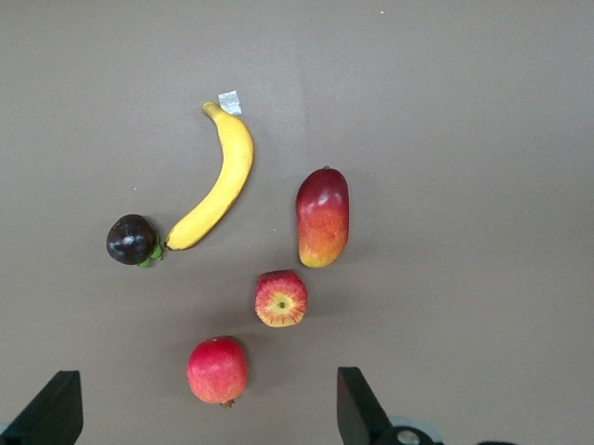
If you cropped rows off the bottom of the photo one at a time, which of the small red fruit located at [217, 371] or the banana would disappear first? the small red fruit
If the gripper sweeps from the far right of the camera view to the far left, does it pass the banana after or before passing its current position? after
